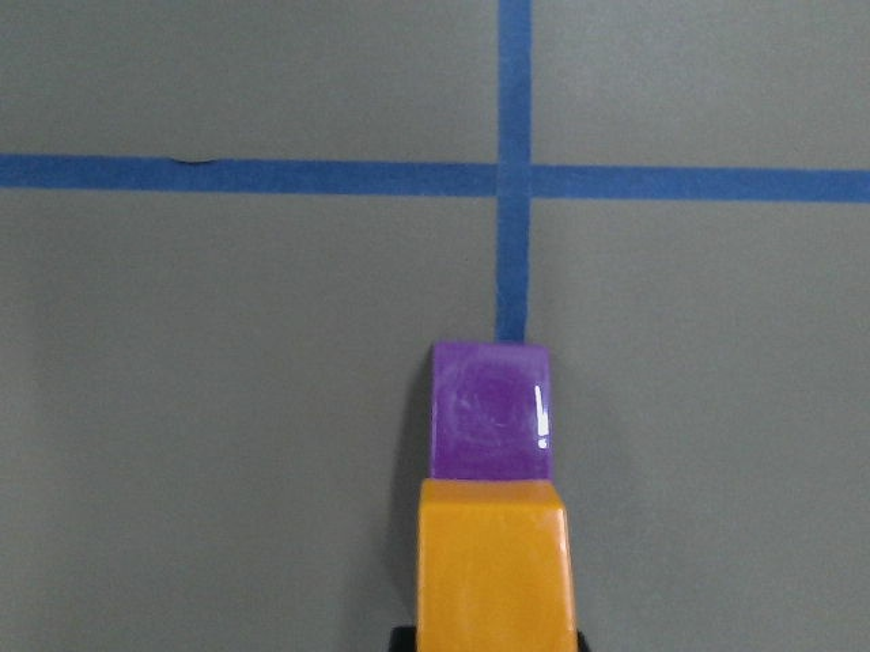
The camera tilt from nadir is 2°.
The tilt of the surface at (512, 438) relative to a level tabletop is 15°.
